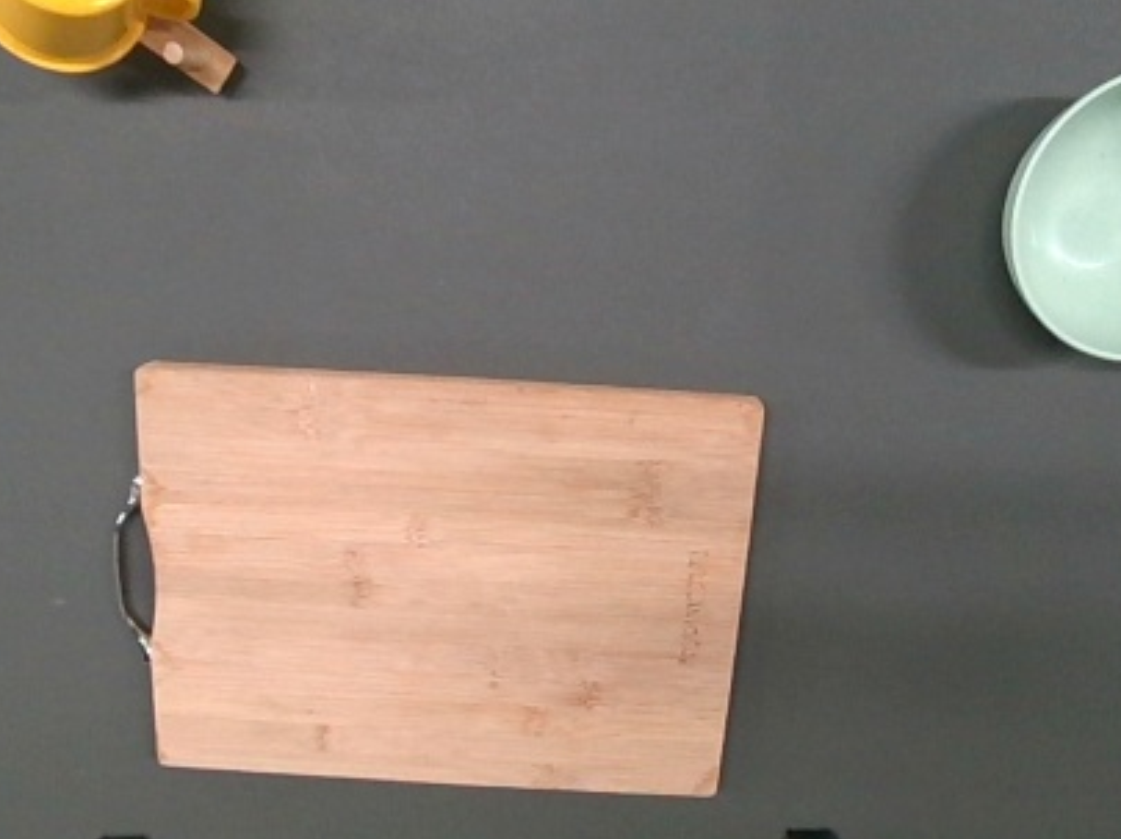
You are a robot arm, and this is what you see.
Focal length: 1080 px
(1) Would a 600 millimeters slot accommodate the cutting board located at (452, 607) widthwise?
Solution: Yes
